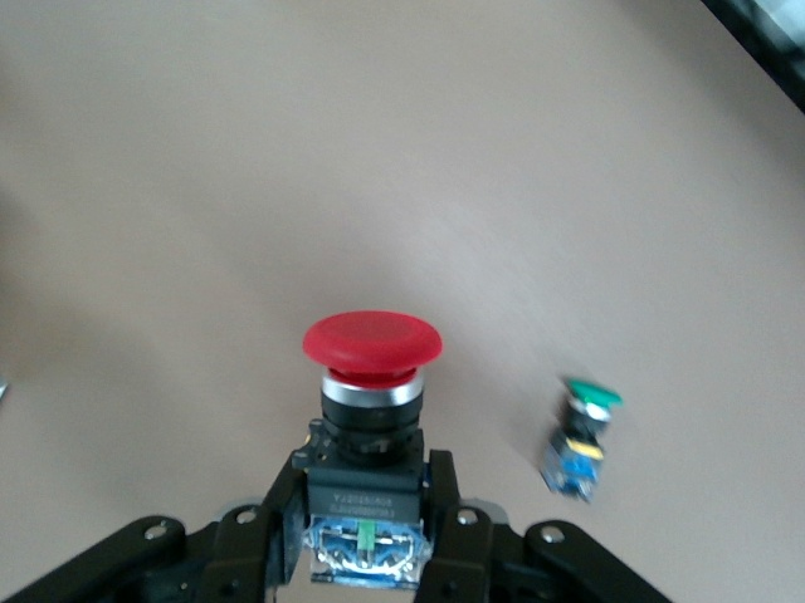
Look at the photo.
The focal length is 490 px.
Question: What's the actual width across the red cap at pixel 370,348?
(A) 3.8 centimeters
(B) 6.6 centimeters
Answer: (A)

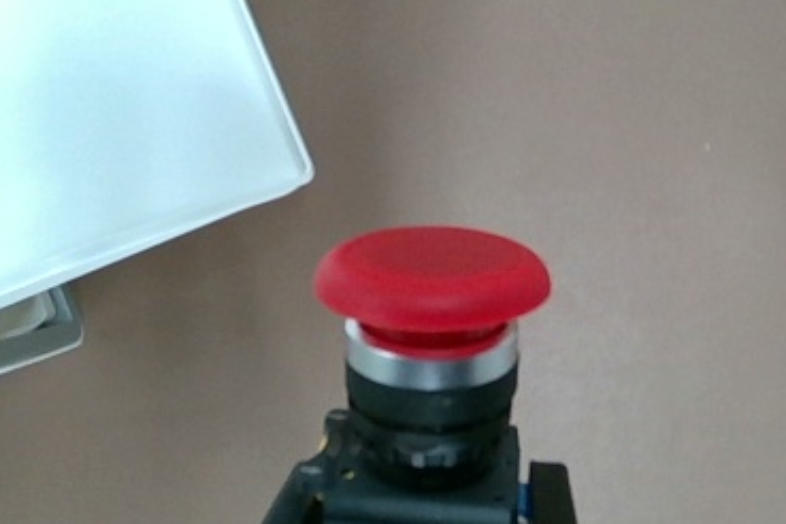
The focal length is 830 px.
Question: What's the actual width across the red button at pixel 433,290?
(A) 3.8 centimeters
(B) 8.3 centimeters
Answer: (A)

